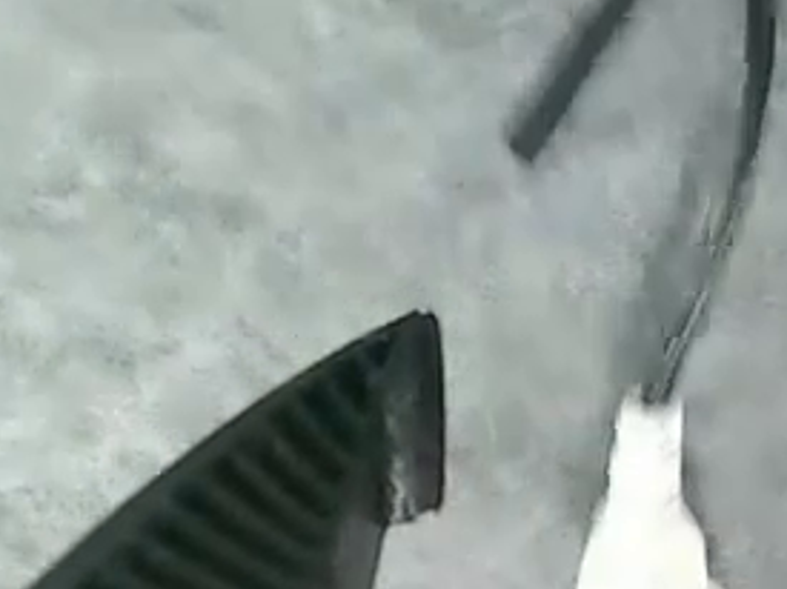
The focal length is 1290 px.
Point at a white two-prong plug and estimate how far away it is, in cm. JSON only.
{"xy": [639, 576], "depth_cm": 19.9}
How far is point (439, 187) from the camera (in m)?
0.183
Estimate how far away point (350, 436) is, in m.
0.111
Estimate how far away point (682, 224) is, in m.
0.180
